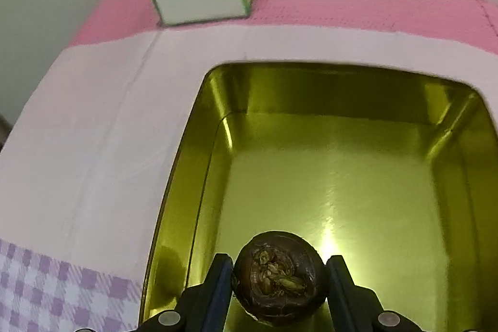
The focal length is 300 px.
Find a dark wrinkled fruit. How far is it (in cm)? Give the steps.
Position in the image: (280, 275)
Opposite edges: (245, 245), (312, 312)
Size in the image = √((312 − 245)² + (312 − 245)²) = 95 px
True size ≈ 3.7 cm
Distance from the camera = focal length × true size ÷ size in the image = 300 × 3.7 ÷ 95 = 11.7 cm
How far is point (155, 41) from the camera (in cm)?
26.3
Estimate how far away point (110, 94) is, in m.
0.231
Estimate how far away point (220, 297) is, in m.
0.094
